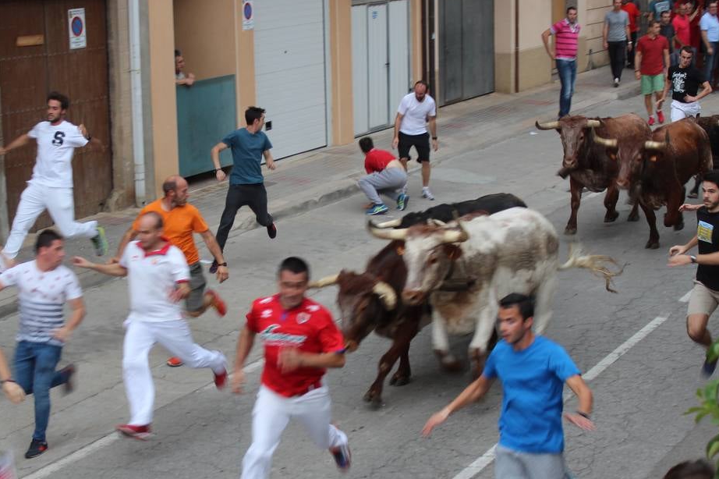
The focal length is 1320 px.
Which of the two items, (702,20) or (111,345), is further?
(702,20)

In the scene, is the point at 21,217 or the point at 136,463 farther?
the point at 21,217

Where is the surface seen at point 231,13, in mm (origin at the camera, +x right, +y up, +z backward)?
(-1796, 3162, -18371)

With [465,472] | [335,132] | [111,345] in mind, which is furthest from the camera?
[335,132]

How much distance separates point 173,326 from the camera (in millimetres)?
9222

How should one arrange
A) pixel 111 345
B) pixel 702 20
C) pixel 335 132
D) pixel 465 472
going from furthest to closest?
pixel 702 20 → pixel 335 132 → pixel 111 345 → pixel 465 472

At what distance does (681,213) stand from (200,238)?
18.7 ft

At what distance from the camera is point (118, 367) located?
11296 mm

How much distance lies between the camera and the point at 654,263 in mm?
14131

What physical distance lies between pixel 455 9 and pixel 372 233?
16012mm

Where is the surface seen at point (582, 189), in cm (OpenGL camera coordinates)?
(261, 58, -1550)

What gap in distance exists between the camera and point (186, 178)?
724 inches

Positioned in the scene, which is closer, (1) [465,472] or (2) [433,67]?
(1) [465,472]

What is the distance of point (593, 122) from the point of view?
14.9 meters

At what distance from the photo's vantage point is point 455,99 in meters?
25.3

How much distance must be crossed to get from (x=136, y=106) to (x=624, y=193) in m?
6.50

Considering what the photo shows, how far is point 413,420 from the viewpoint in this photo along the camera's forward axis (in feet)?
32.3

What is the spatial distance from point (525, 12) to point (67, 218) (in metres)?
15.5

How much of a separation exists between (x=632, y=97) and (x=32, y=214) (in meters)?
16.2

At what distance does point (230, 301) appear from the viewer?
1306cm

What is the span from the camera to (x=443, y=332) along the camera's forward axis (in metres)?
9.96

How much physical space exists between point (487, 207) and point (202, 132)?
777 centimetres

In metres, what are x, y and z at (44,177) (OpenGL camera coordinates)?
(-3.19, 0.63, -13.22)
